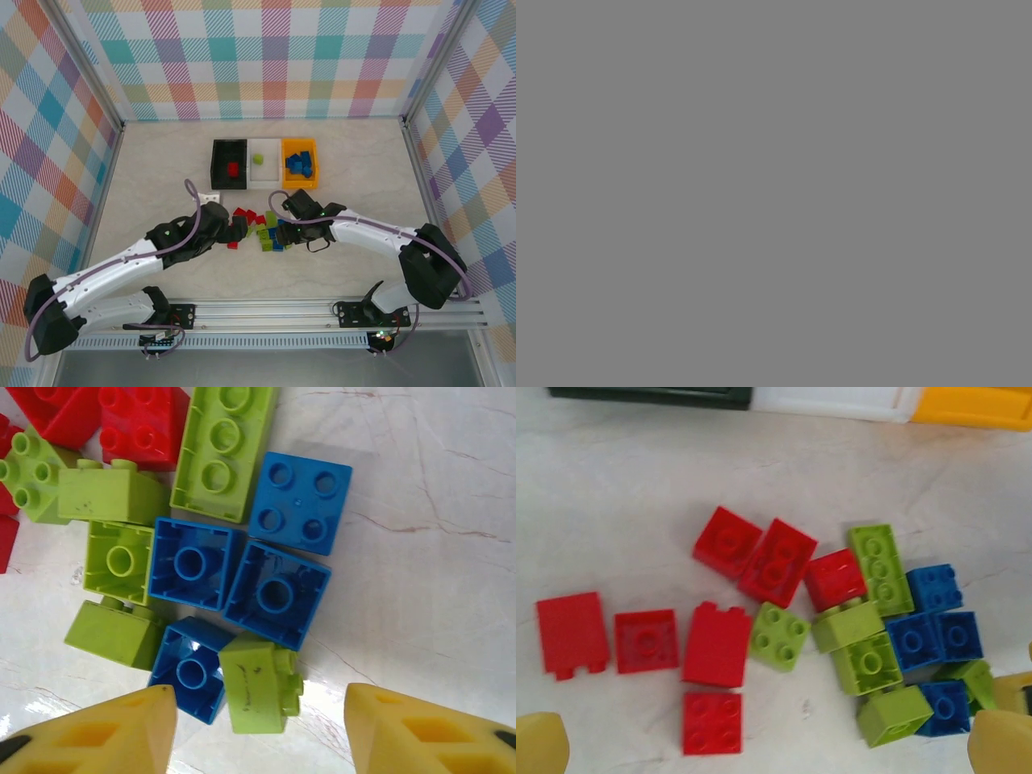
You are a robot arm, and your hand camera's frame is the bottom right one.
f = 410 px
[request] What is the distance between the camera and the red brick at pixel (713,723)? Roughly is fine.
[reply] About 213 mm
[request] Tell me which way, left or right, the TCP should go for the red brick at pixel (713,723).
[reply] Left
